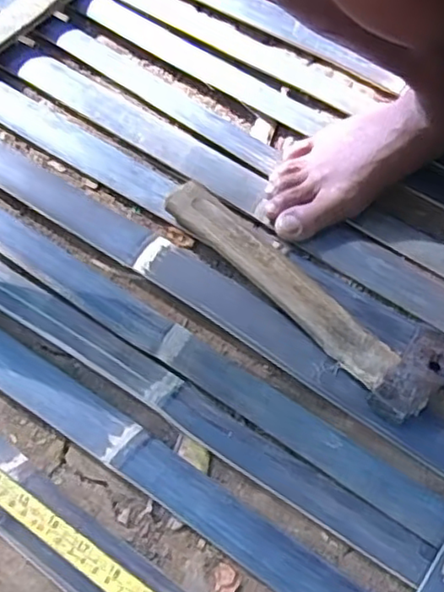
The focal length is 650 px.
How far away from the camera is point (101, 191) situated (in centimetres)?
60.0

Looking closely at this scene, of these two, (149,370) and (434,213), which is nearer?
(149,370)

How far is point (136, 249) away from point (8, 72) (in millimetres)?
250

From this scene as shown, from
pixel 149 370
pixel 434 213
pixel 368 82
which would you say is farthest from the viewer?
pixel 368 82

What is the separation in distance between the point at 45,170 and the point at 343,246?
0.282m

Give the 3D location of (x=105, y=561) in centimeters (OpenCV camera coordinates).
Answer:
(-7.0, 16.2, 39.4)

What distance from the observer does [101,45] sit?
0.686 meters

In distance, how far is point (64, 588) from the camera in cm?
43.2

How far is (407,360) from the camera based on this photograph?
48.4 centimetres

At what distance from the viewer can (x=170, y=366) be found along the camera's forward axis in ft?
1.645

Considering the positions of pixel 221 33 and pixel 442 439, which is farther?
pixel 221 33

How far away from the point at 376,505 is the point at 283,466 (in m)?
0.072

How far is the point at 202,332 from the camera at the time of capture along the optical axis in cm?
53.6

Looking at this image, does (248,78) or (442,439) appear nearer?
(442,439)

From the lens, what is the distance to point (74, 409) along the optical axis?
48.8cm

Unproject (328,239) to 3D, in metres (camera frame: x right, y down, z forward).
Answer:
(0.094, -0.049, 0.567)

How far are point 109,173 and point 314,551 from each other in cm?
37.2

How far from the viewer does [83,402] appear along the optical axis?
1.606 feet

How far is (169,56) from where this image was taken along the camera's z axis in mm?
687

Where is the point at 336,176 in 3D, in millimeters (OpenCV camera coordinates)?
(99, -103, 557)

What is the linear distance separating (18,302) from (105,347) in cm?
8.3

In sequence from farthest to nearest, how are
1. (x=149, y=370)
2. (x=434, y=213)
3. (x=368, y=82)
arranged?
(x=368, y=82) → (x=434, y=213) → (x=149, y=370)

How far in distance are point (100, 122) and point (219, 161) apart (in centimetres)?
12.1
